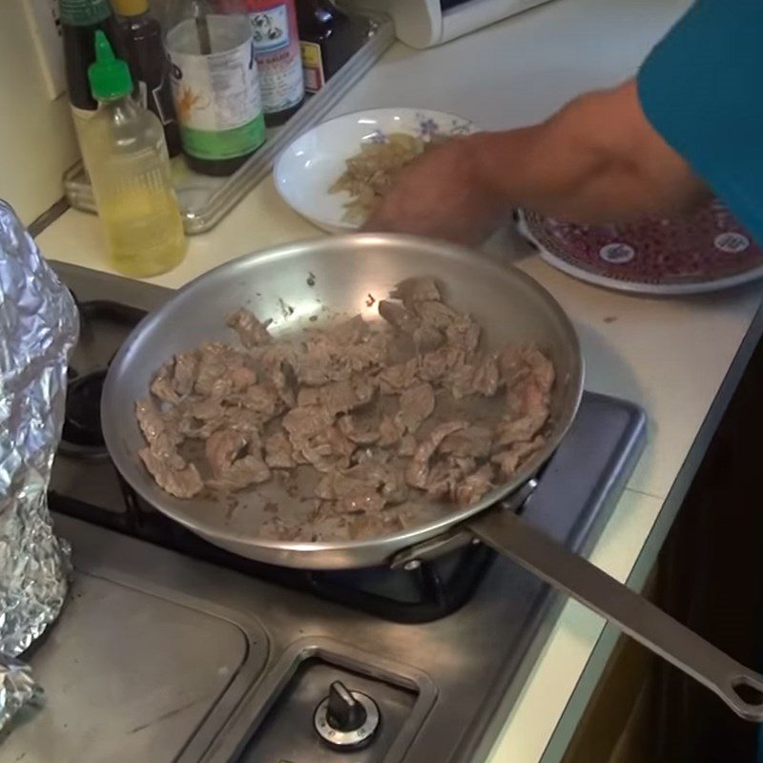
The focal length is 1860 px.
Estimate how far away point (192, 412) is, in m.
1.282
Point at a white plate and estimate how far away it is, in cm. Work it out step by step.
Pixel: (338, 147)
Edge pixels: (280, 195), (454, 114)
Apparent size = sqrt((454 - 280)**2 + (195 - 114)**2) = 192 px
True size ~ 15.8 cm
Depth = focal length * true size / apparent size = 1860 * 15.8 / 192 = 153.1 cm
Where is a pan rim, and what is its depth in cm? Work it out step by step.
Pixel: (376, 542)
Edge pixels: (105, 439), (582, 366)
Apparent size = sqrt((582 - 105)**2 + (439 - 366)**2) = 483 px
True size ~ 30.8 cm
Depth = focal length * true size / apparent size = 1860 * 30.8 / 483 = 118.6 cm
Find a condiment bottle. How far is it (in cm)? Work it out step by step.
Pixel: (131, 173)
Edge pixels: (98, 31), (154, 274)
Apparent size = sqrt((154 - 98)**2 + (274 - 31)**2) = 249 px
True size ~ 19.0 cm
Depth = focal length * true size / apparent size = 1860 * 19.0 / 249 = 141.9 cm
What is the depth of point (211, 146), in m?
1.501
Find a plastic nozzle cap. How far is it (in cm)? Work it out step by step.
Pixel: (108, 72)
Edge pixels: (98, 30), (113, 98)
Apparent size = sqrt((113 - 98)**2 + (98 - 30)**2) = 70 px
True size ~ 5.1 cm
Depth = focal length * true size / apparent size = 1860 * 5.1 / 70 = 135.5 cm
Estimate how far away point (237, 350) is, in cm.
133.7
